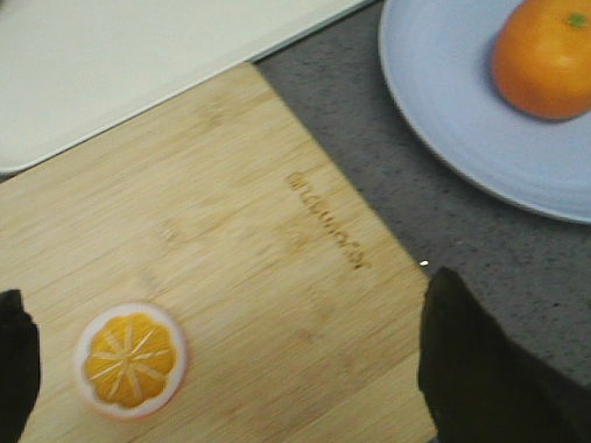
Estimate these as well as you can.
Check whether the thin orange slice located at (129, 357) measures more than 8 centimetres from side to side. no
